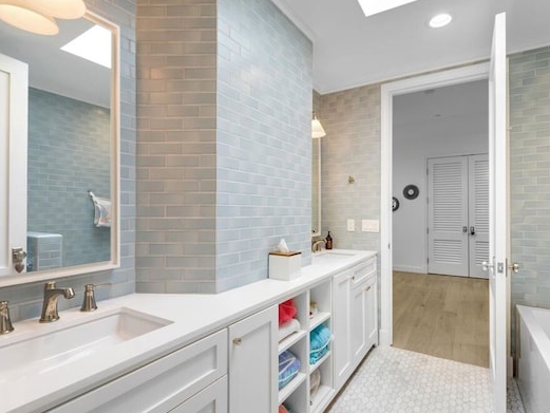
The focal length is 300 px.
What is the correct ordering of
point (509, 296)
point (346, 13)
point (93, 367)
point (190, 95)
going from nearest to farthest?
point (93, 367), point (190, 95), point (346, 13), point (509, 296)

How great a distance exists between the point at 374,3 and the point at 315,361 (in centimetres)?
227

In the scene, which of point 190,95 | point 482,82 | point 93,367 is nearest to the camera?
point 93,367

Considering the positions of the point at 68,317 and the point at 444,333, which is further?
the point at 444,333

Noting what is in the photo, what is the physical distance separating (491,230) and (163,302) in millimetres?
2028

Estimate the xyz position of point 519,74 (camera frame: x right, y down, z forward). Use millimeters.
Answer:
(1906, -1024, 2366)

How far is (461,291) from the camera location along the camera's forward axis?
4.46 meters

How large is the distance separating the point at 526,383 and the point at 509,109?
6.58 ft

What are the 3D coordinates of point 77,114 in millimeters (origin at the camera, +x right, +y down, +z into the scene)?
(-808, -375, 1258)

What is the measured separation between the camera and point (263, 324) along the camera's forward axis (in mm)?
1286

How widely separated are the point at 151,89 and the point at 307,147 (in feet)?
3.67

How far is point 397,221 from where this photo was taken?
5.93m

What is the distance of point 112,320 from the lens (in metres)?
1.19

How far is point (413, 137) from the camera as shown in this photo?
5788mm

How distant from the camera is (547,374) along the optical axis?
1.48m

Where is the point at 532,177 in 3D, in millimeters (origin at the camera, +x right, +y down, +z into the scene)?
(1984, -217, 2324)

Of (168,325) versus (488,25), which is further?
(488,25)

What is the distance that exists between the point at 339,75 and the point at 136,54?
192cm

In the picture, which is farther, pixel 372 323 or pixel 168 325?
pixel 372 323

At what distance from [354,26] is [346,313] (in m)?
1.99

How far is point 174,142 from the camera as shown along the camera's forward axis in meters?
1.46

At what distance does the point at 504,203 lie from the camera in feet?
5.46

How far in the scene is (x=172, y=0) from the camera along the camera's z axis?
1484 millimetres
